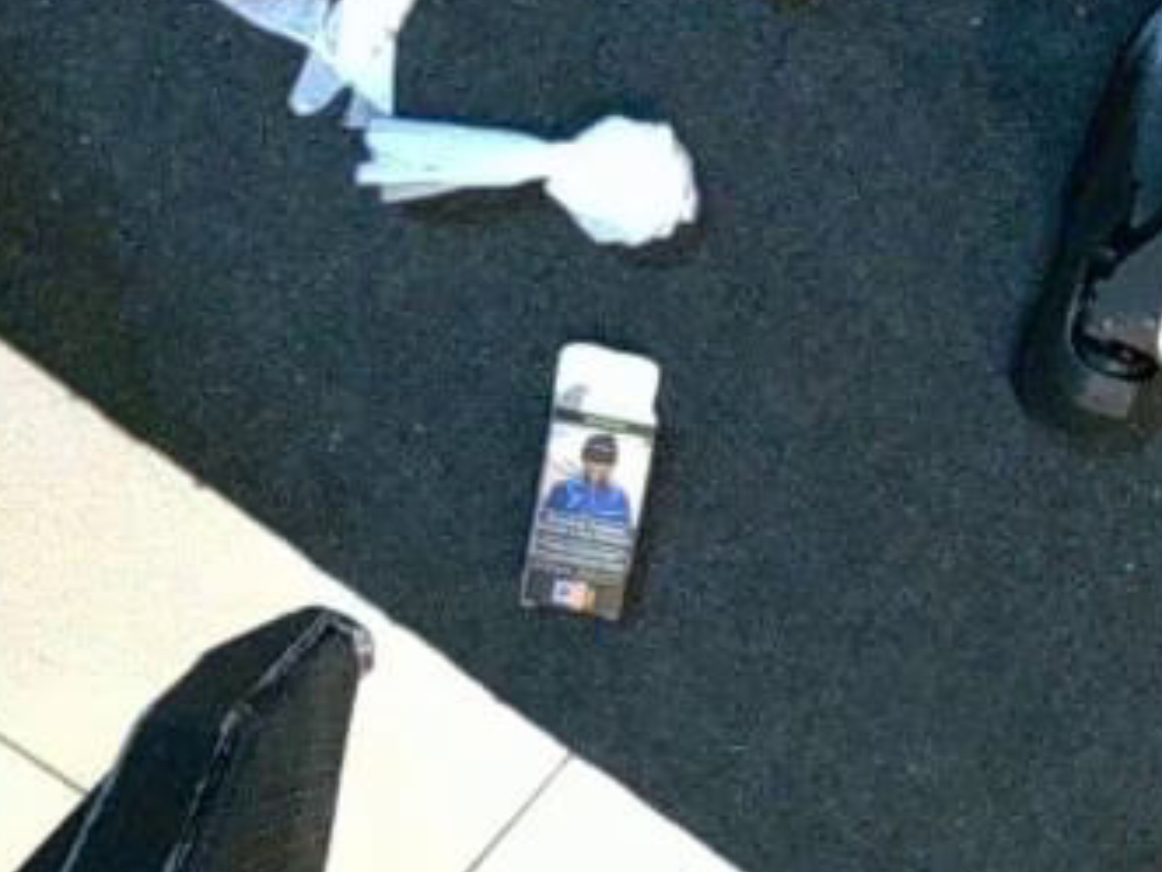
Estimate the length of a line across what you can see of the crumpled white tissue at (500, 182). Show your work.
Physical size ≈ 14.8 cm
Edges: (358, 182), (694, 182)
Size in the image = 694 - 358 = 336 px
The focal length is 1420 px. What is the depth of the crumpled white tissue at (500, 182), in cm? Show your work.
Depth = focal length × physical size / size in the image = 1420 × 14.8 / 336 = 62.5 cm
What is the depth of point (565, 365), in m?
0.646
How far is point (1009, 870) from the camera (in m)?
0.731
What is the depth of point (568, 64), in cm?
60.9
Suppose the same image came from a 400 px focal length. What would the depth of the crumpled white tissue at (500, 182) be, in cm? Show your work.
Depth = focal length × physical size / size in the image = 400 × 14.8 / 336 = 17.6 cm
